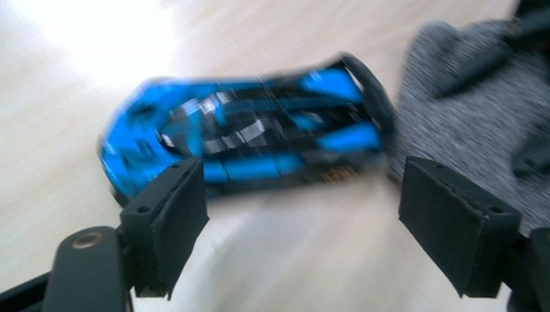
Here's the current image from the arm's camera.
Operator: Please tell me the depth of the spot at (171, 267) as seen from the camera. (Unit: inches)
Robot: Close to 2.8 in.
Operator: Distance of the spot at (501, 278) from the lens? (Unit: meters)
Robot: I'd say 0.062 m.
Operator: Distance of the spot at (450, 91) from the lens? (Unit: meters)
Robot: I'd say 0.170 m.
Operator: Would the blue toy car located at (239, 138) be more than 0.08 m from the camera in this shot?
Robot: Yes.
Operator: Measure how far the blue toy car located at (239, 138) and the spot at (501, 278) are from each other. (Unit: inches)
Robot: Just about 4.1 in.
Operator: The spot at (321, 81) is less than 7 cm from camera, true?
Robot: No.
